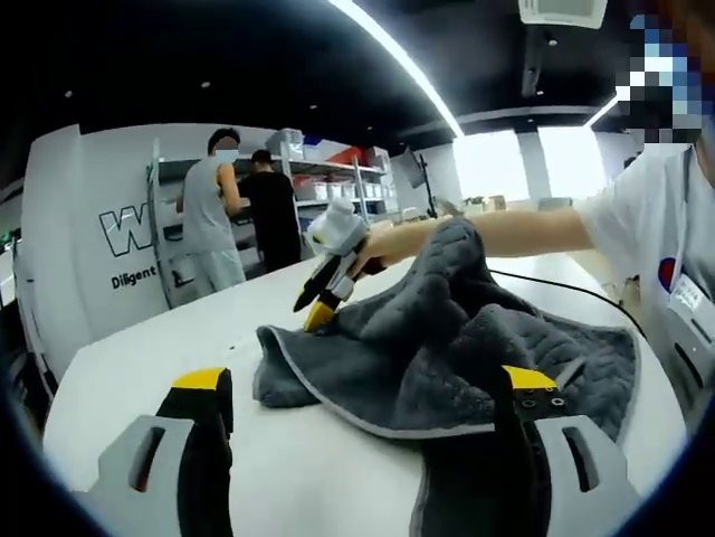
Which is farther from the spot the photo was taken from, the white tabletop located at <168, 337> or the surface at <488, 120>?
The surface at <488, 120>
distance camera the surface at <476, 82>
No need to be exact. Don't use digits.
Two hundred eighty-seven centimetres
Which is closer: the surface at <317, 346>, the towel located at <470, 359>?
The towel located at <470, 359>
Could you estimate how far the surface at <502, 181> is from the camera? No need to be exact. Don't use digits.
Five hundred nine centimetres
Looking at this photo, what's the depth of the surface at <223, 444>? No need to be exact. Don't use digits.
Six centimetres
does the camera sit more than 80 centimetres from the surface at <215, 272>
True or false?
True
